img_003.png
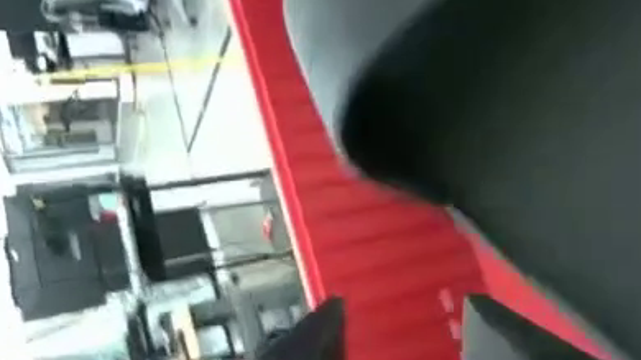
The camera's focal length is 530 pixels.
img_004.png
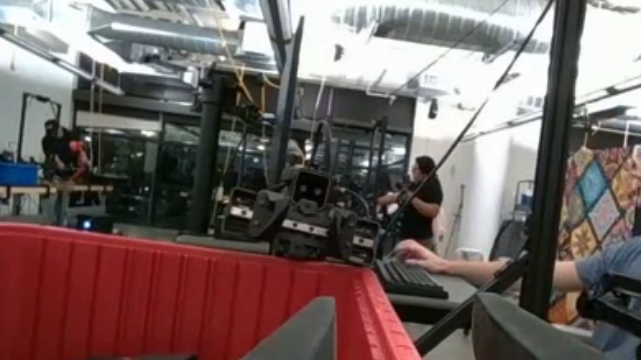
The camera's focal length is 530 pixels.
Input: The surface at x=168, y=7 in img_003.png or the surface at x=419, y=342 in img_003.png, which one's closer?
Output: The surface at x=419, y=342 in img_003.png.
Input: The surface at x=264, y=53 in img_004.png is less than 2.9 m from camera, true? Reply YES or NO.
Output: NO.
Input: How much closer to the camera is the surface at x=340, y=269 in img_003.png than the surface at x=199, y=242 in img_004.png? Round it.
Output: 0.8 m.
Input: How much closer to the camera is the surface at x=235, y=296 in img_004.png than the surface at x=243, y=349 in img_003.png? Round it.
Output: 2.1 m.
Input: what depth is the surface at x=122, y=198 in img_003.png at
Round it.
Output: Approx. 2.7 m.
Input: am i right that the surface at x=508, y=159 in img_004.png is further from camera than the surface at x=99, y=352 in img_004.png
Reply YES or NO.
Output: YES.
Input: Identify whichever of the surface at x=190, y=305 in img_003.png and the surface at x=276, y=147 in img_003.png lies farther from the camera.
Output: The surface at x=190, y=305 in img_003.png.
